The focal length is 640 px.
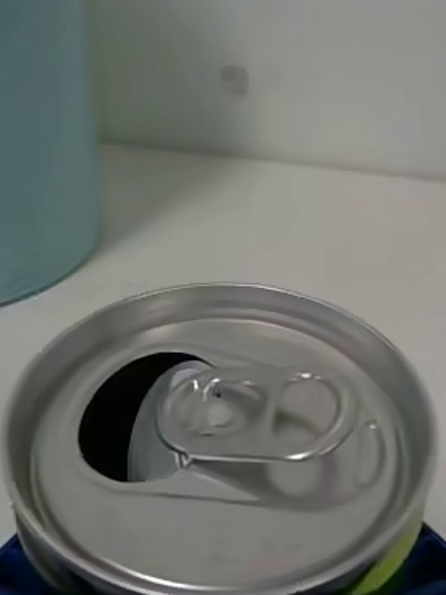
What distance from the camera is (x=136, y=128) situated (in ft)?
1.373

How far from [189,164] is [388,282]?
0.546 ft

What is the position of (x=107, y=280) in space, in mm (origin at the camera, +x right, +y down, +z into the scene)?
(-53, -8, 291)

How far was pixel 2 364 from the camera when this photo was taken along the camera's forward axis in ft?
0.790

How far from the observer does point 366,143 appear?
1.244ft

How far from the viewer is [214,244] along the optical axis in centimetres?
31.7

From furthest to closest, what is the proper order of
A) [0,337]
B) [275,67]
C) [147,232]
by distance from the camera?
1. [275,67]
2. [147,232]
3. [0,337]

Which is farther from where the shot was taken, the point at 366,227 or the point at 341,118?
the point at 341,118

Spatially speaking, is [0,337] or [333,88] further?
[333,88]

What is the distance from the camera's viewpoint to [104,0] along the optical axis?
14.85 inches

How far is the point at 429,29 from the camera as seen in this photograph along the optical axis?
337mm

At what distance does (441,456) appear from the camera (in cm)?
20.2

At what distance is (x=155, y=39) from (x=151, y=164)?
0.074 meters

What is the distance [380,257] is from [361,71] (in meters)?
0.120

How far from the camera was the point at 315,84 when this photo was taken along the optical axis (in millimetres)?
369

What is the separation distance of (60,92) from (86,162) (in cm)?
4.0

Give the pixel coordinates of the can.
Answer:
[225, 463]

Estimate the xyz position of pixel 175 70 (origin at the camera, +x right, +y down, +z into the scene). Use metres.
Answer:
(-0.029, -0.139, 0.389)
